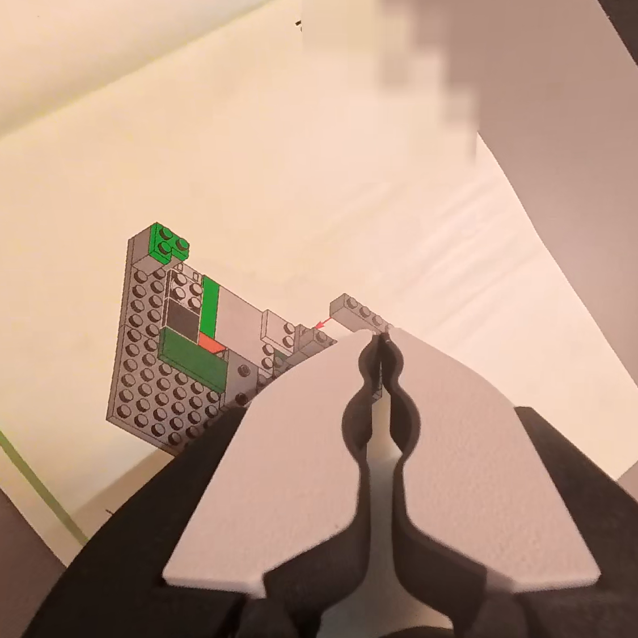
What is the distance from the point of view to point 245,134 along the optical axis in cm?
15.4

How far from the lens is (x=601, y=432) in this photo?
0.483 ft

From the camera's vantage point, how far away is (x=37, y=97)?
147mm

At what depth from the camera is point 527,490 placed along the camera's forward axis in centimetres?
7.0

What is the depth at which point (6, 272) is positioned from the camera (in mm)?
143

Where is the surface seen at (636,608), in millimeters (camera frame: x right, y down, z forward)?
(42, 38, 51)

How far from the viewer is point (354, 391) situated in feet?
0.325

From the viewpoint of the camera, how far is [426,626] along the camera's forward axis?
13.3cm

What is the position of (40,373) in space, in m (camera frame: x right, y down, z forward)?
(-0.075, 0.017, 0.139)

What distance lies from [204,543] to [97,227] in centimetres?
10.7

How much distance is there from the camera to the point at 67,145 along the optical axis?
0.150 meters

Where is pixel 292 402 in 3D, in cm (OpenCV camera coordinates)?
(-0.4, 1.9, 9.8)

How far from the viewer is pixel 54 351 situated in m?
0.140
